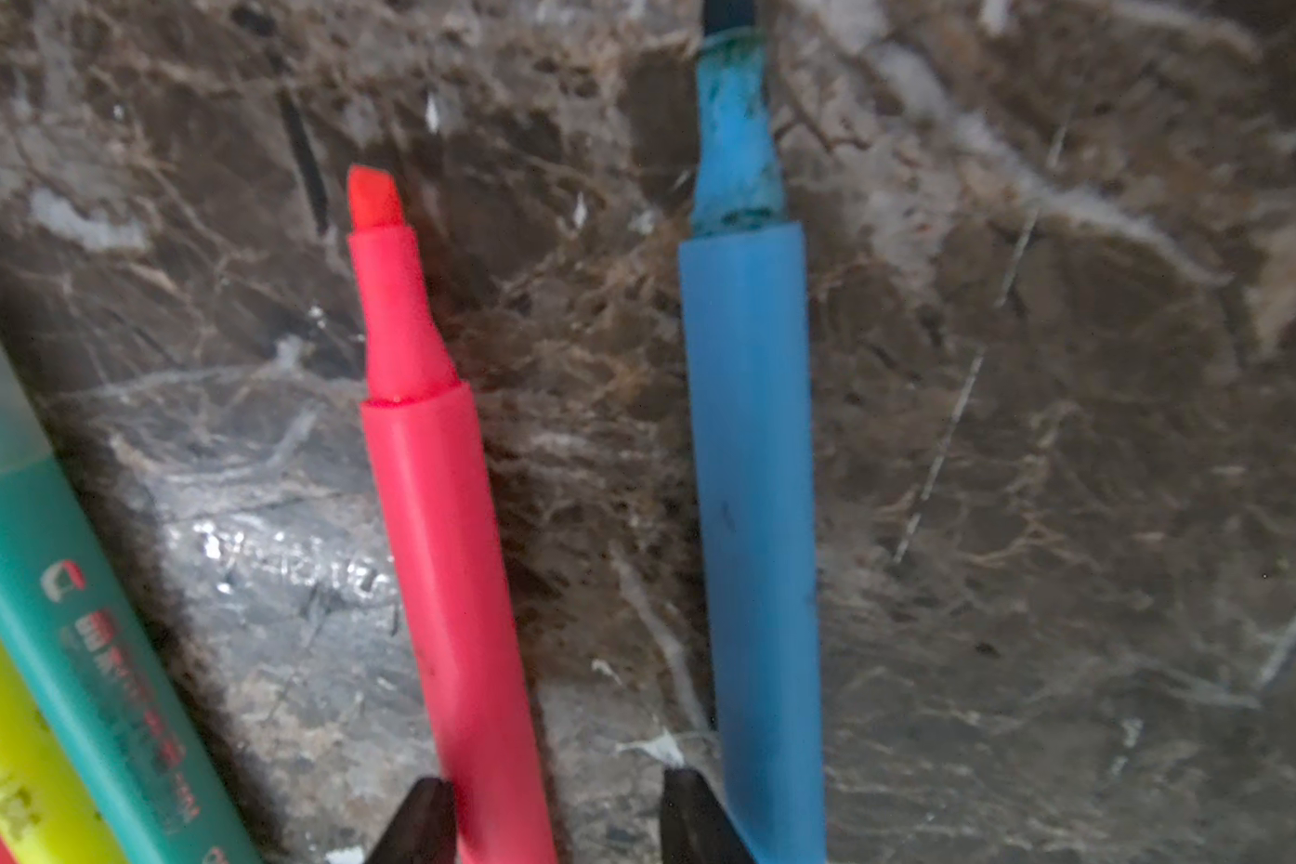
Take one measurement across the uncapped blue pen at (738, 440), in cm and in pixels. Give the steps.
Actual size ≈ 1.4 cm
Opposite edges: (693, 442), (811, 437)
Apparent size = √((811 - 693)² + (442 - 437)²) = 118 px
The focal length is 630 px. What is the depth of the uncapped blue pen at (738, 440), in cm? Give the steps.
Distance from the camera = focal length × actual size / apparent size = 630 × 1.4 / 118 = 7.5 cm
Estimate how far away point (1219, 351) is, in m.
0.086
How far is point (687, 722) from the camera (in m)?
0.106
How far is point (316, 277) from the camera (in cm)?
8.6
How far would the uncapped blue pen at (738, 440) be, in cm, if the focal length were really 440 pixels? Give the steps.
Distance from the camera = focal length × actual size / apparent size = 440 × 1.4 / 118 = 5.2 cm
